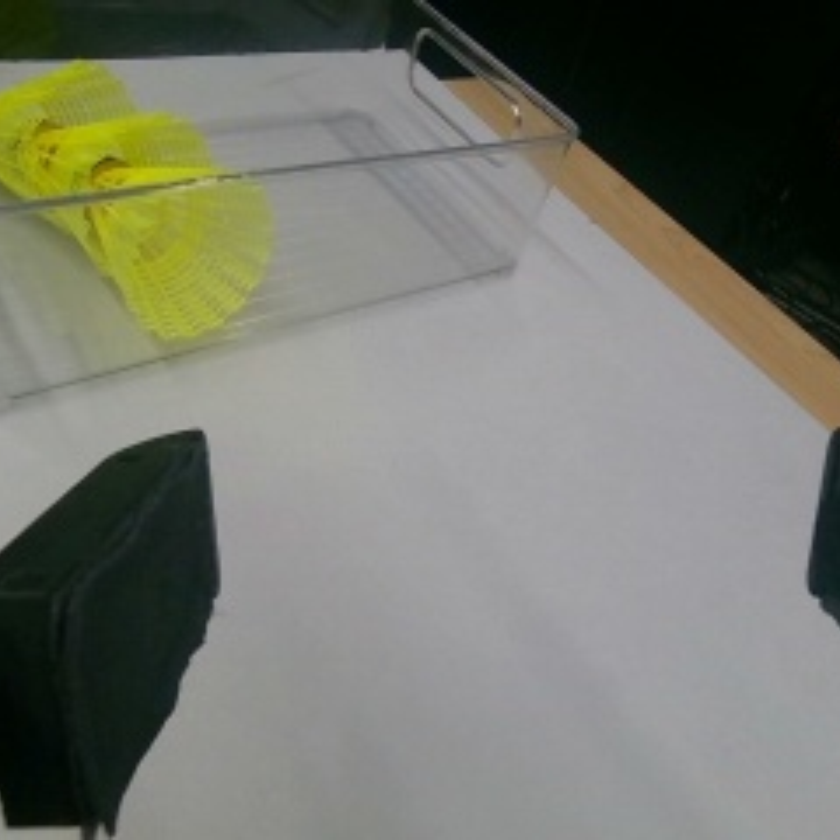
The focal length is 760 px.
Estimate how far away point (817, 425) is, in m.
0.371
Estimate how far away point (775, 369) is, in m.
0.420
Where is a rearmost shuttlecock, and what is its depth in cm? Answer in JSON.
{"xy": [176, 236], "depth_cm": 24.3}
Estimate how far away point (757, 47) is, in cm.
138.3
